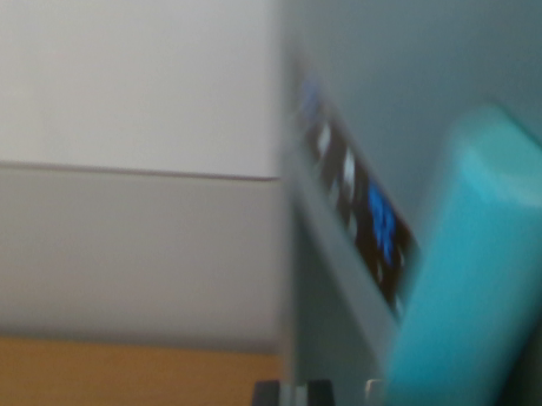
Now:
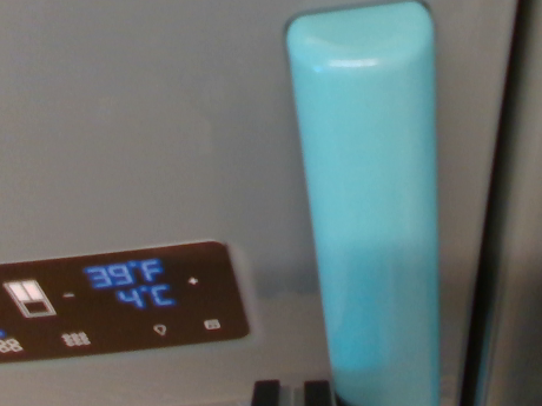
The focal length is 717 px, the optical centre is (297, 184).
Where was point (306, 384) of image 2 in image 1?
on the gripper
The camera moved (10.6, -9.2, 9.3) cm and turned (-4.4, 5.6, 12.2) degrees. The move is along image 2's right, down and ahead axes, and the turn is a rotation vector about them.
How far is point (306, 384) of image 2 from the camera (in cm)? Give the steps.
Same point in image 1: it moves with the camera, so can't triangulate
Depth by eye ~ 14.6 cm
